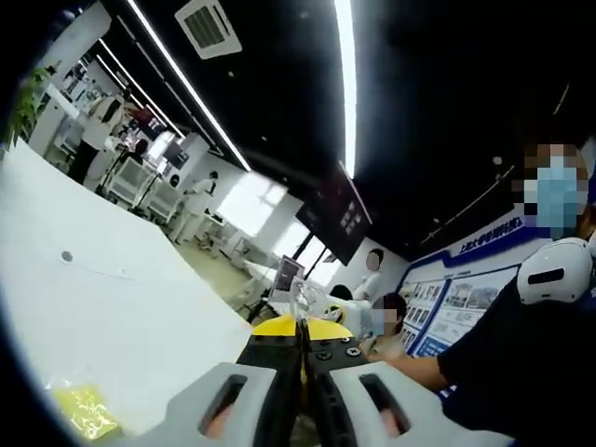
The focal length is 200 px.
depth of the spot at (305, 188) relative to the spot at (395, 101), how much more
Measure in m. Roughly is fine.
Looks like 3.3 metres.

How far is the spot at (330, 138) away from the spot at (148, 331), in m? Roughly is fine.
My estimate is 3.1 metres.

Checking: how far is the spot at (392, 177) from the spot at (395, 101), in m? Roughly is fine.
About 1.3 metres apart.

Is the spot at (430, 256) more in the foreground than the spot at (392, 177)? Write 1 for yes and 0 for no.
0

